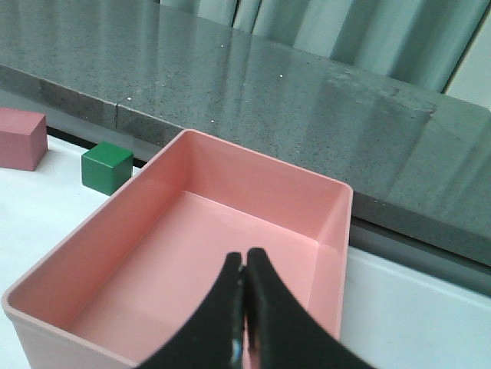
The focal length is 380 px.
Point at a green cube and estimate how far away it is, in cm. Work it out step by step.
Position in the image: (106, 163)
Edge pixels: (97, 191), (114, 145)
Apparent size = √((114 − 97)² + (191 − 145)²) = 49 px
True size ≈ 6.7 cm
Depth = focal length × true size ÷ apparent size = 380 × 6.7 ÷ 49 = 52.0 cm
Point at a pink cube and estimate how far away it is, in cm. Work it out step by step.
Position in the image: (23, 128)
Edge pixels: (23, 111), (23, 169)
Apparent size = 169 − 111 = 58 px
True size ≈ 8.3 cm
Depth = focal length × true size ÷ apparent size = 380 × 8.3 ÷ 58 = 54.4 cm
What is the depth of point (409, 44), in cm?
100.8
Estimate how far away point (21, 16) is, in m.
0.74
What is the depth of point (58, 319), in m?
0.34
